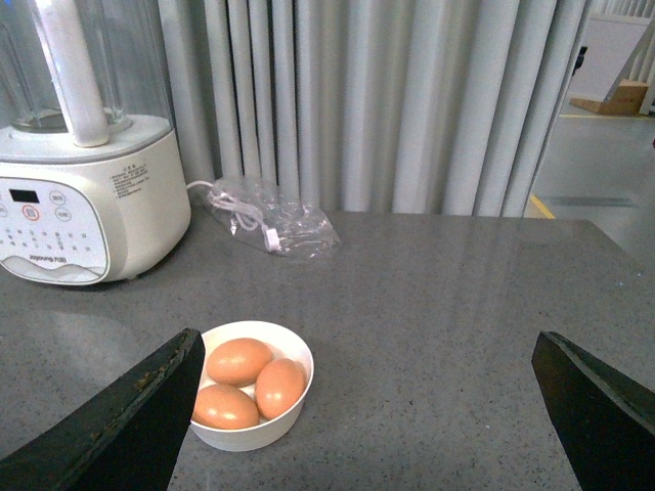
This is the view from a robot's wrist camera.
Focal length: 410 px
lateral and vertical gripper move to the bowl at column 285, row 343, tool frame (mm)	left: 49, down: 196
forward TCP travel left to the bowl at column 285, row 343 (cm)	21
